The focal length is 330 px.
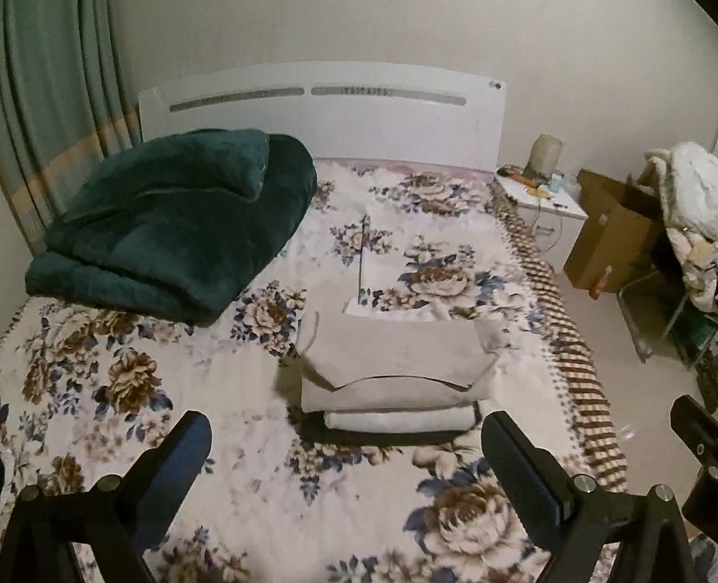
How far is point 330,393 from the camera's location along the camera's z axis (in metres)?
0.487

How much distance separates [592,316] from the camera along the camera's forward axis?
143.8 cm

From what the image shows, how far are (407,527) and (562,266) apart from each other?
62.29 inches

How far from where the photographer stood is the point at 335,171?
50.85 inches

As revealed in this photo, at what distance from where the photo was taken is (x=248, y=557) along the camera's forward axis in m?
0.363

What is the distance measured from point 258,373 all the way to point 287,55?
1368 mm

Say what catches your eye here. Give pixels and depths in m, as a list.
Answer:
- grey garment [396,366]: 0.519 m
- bed [73,382]: 0.527 m
- dark green blanket [175,226]: 0.711 m

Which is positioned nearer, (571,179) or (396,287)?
(396,287)

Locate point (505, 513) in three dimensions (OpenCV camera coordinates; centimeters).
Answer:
(25.5, 36.7, 42.0)

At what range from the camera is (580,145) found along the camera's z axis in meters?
1.347

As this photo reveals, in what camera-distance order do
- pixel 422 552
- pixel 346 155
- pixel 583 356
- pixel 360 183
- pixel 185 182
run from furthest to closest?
pixel 346 155 > pixel 360 183 > pixel 185 182 > pixel 583 356 > pixel 422 552

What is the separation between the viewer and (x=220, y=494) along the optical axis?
434 millimetres

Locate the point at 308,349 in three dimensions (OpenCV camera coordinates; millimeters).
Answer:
(-79, 92, 510)

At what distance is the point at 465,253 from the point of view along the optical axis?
3.048 ft

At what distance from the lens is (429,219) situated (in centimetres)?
105.3

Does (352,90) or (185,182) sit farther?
(352,90)

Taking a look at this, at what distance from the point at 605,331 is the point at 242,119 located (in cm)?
211.0

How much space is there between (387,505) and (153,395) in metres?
0.498
